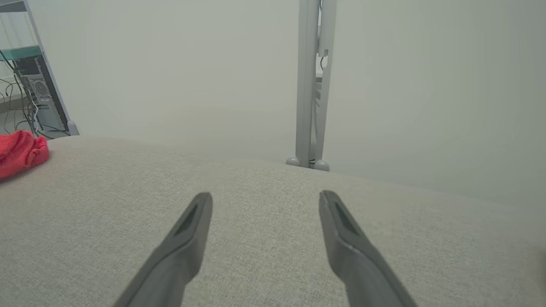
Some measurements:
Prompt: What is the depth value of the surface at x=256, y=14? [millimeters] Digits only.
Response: 592

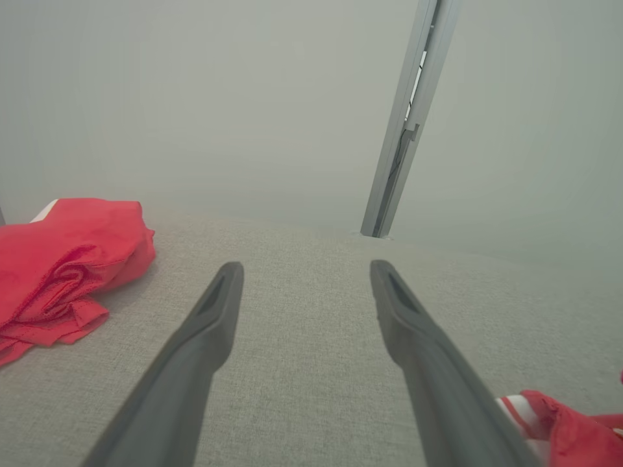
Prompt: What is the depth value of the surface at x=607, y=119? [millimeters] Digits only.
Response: 611

